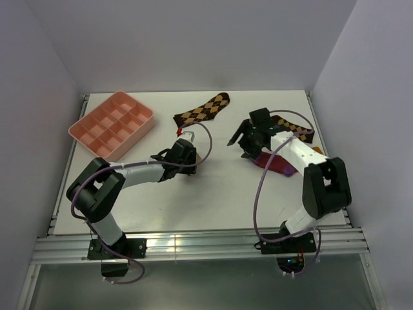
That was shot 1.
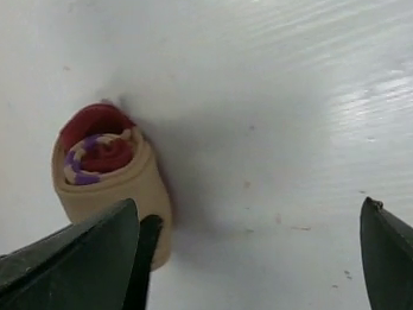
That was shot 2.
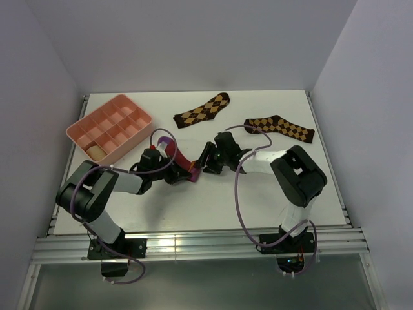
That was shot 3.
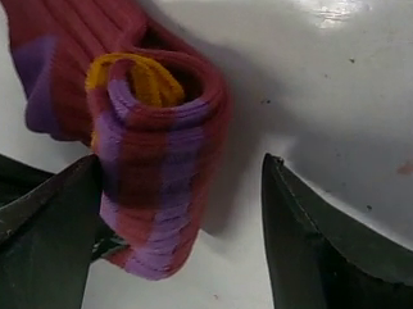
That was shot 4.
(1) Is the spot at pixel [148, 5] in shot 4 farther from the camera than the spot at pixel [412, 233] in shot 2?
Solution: yes
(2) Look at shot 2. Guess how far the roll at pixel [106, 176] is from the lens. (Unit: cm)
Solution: 27.9
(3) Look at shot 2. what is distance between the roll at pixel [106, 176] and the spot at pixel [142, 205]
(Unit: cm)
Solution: 3.2
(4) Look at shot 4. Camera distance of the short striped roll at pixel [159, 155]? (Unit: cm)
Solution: 14.3
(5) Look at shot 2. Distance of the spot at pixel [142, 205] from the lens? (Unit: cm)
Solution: 29.6
